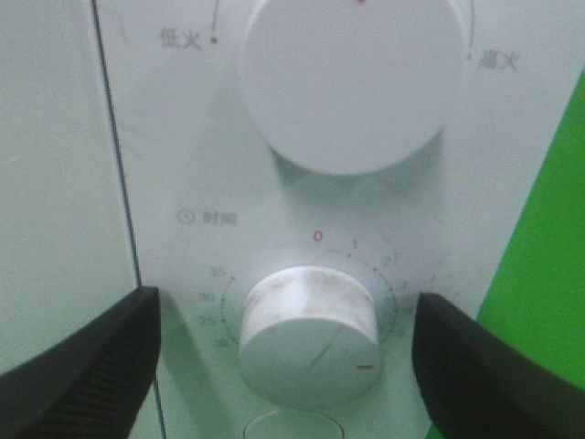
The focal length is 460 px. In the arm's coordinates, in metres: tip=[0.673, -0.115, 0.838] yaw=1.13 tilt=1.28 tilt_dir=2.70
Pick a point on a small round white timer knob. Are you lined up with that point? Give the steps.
Small round white timer knob: at (306, 334)
Going straight down, the gripper lands at: (293, 321)
Offset right in the image ≈ 0.003 m
Offset up in the image ≈ -0.009 m
Image right, in the arm's axes = (cos(yaw), sin(yaw)) = (cos(1.13), sin(1.13)) = (0.427, 0.904)
Image up, in the arm's axes = (-sin(yaw), cos(yaw)) = (-0.904, 0.427)
Move = offset right × image right + offset up × image up = 0.003 × (0.427, 0.904) + (-0.009) × (-0.904, 0.427) = (0.009, -0.001) m
Goal = tip + move = (0.673, -0.115) + (0.009, -0.001) = (0.682, -0.116) m
Distance to move = √(0.009² + (-0.001)²) = 0.009 m
Lined up (within 0.02 m)? 0.009 < 0.02, so yes
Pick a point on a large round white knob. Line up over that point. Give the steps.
Large round white knob: at (352, 82)
Going straight down, the gripper lands at: (293, 321)
Offset right in the image ≈ 0.008 m
Offset up in the image ≈ -0.004 m
Image right, in the arm's axes = (cos(yaw), sin(yaw)) = (cos(1.13), sin(1.13)) = (0.427, 0.904)
Image up, in the arm's axes = (-sin(yaw), cos(yaw)) = (-0.904, 0.427)
Move = offset right × image right + offset up × image up = 0.008 × (0.427, 0.904) + (-0.004) × (-0.904, 0.427) = (0.007, 0.006) m
Goal = tip + move = (0.673, -0.115) + (0.007, 0.006) = (0.680, -0.109) m
Distance to move = √(0.007² + 0.006²) = 0.009 m
Already lined up (within 0.02 m)? 0.009 < 0.02, so yes
